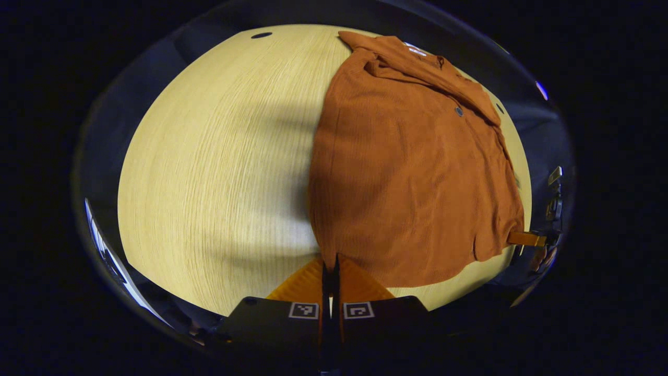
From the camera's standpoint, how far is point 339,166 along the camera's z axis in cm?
14.3

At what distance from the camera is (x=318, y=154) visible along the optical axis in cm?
14.2

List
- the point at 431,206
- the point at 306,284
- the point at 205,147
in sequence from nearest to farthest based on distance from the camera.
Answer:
the point at 306,284 → the point at 205,147 → the point at 431,206

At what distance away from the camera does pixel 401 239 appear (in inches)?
5.93

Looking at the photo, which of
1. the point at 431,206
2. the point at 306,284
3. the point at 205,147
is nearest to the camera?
the point at 306,284

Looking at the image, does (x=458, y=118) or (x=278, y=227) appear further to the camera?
(x=458, y=118)

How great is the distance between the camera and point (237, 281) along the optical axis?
119 millimetres

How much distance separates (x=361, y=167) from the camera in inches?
5.75

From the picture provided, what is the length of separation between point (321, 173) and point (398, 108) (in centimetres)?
13.1

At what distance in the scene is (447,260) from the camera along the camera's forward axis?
0.167 metres

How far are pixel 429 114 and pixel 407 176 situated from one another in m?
0.119

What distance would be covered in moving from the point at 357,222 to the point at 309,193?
0.049 m

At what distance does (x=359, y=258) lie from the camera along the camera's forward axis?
140mm

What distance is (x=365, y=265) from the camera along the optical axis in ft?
0.464

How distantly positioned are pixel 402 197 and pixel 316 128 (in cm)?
11.1

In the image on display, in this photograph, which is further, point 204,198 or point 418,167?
point 418,167

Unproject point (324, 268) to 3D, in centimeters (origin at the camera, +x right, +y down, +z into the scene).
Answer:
(-0.6, 6.4, 11.0)

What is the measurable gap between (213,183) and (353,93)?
17.4 centimetres

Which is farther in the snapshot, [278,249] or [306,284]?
[278,249]

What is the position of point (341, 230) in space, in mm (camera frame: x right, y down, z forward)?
(8, 37, 138)

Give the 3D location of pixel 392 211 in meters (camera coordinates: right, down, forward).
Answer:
(0.057, 0.022, 0.149)

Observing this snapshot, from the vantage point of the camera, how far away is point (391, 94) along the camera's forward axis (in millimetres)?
161

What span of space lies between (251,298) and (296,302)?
0.023 m
